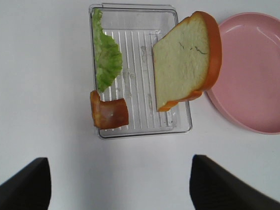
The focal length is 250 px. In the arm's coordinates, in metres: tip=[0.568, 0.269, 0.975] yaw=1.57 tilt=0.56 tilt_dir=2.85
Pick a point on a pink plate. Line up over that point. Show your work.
Pink plate: pixel (250, 75)
Spot straight below the gripper: (85, 158)
Error right in the image ≈ 0.280 m
Error up in the image ≈ 0.146 m
Image right, in the arm's axes = (cos(yaw), sin(yaw)) = (cos(1.57), sin(1.57)) = (0.001, 1.000)
Image up, in the arm's axes = (-sin(yaw), cos(yaw)) = (-1.000, 0.001)
Move = error right * image right + error up * image up = 0.280 * (0.001, 1.000) + 0.146 * (-1.000, 0.001) = (-0.146, 0.280) m
New position = tip + move = (0.568, 0.269) + (-0.146, 0.280) = (0.422, 0.549) m
Length of the move = sqrt((-0.146)^2 + 0.280^2) = 0.316 m
Lined up to begin with (within 0.02 m)? 0.316 >= 0.02, so no
